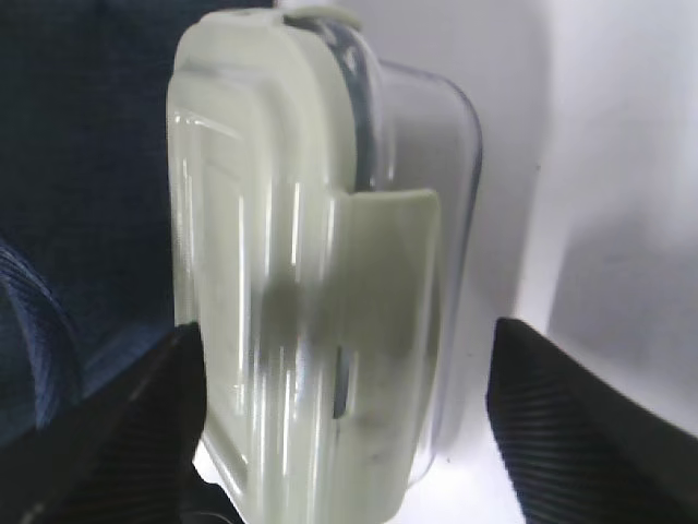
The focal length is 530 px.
- box position in the image: [295, 273]
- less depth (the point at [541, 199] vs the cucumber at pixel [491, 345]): Cucumber not found
